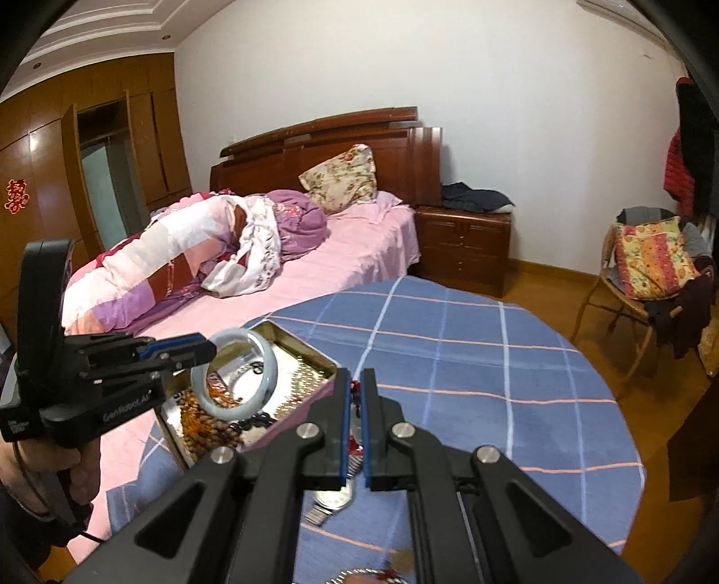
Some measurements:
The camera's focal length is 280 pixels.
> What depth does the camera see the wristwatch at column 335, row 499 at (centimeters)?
19.9 cm.
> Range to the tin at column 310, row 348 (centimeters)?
31.5 cm.
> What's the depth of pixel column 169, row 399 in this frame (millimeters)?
280 mm.
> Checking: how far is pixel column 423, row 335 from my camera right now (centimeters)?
36.6 cm.
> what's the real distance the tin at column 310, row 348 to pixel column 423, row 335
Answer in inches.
6.0 in.
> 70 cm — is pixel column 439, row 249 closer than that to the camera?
No.
